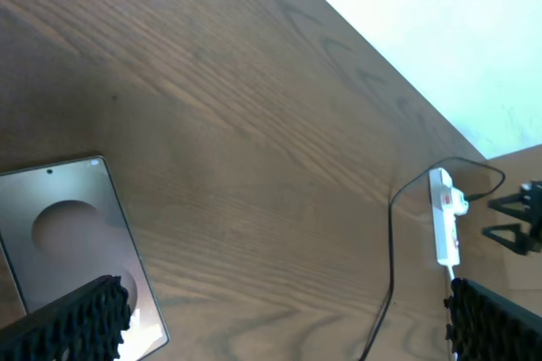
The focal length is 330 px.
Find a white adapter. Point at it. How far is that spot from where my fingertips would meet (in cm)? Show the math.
Where the fingertips would meet: at (291, 296), depth: about 9.5 cm
White adapter: at (449, 205), depth: about 65.6 cm
Forward = object depth - fingertip depth = 65.6 - 9.5 = 56.1 cm
Right of the fingertips: about 31.2 cm
Down from the fingertips: about 1.4 cm
Total distance = sqrt(forward^2 + right^2 + down^2) = sqrt(56.1^2 + 31.2^2 + 1.4^2) = 64.2 cm
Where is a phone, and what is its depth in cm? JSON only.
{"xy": [63, 234], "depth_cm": 23.9}
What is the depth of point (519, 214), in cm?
58.4
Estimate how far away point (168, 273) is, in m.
0.286
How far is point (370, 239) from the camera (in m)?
0.511
